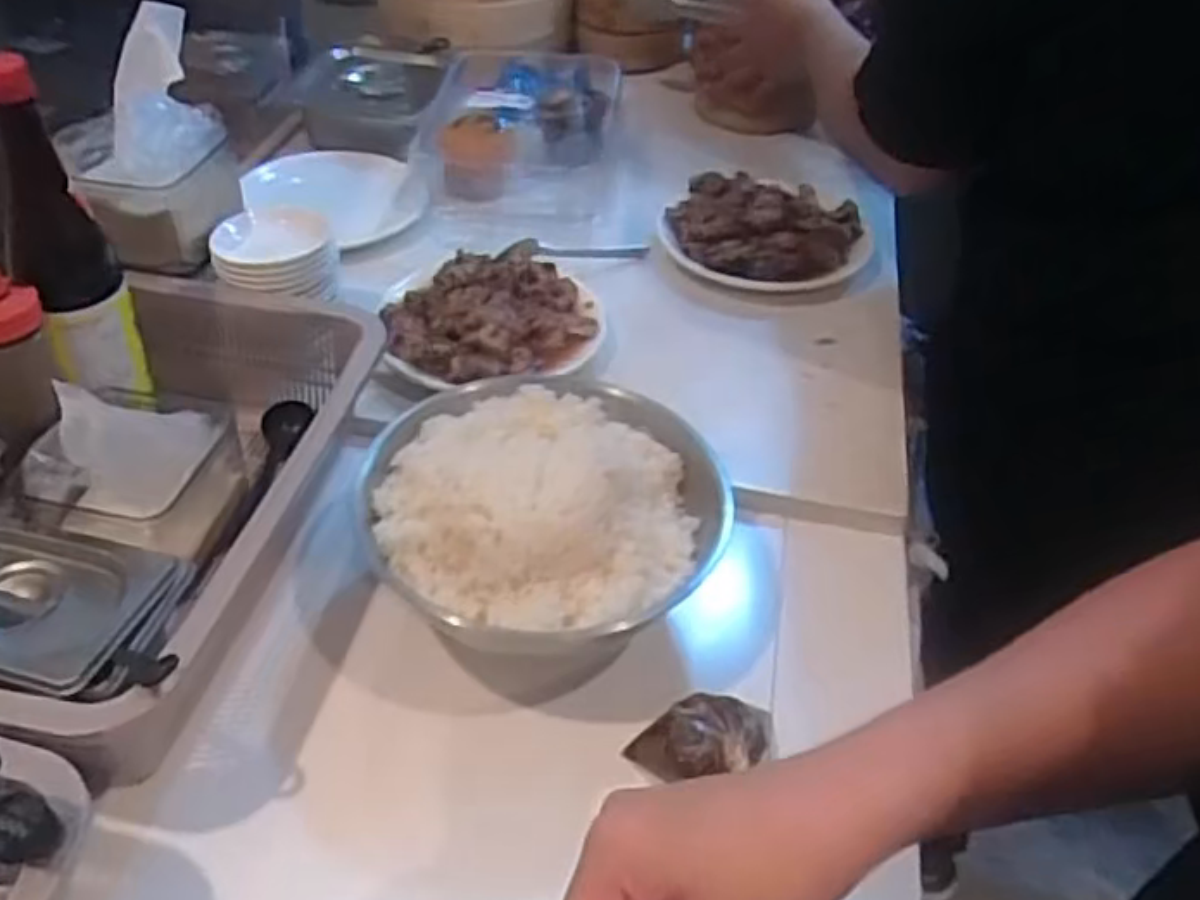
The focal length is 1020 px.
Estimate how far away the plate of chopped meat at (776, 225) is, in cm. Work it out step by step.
Edge pixels: (666, 210), (850, 265)
Real size: about 18.6 cm
Size in the image = sqrt((850 - 666)^2 + (265 - 210)^2) = 192 px
Distance from the camera = focal length * real size / size in the image = 1020 * 18.6 / 192 = 98.8 cm
